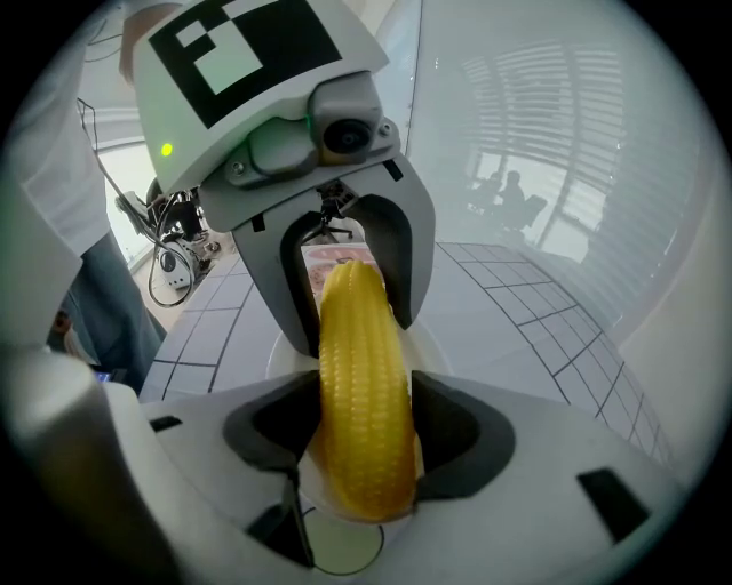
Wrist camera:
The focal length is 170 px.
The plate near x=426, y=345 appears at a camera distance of 12.4 cm.
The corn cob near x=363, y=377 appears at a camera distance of 7.5 cm.
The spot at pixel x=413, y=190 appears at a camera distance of 8.0 cm.
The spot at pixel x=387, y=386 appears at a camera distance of 7.3 cm.
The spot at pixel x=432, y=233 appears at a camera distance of 9.1 cm.
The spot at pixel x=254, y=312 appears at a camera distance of 15.7 cm.
